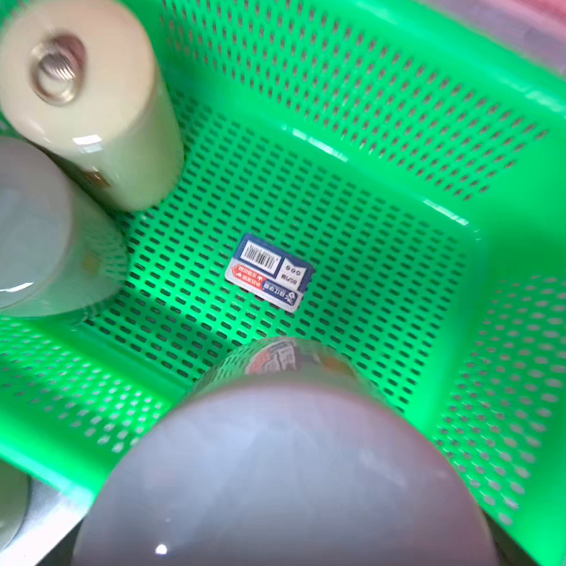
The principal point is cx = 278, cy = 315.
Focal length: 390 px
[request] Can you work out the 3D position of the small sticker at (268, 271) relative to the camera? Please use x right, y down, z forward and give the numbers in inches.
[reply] (-0.3, -1.0, 10.7)
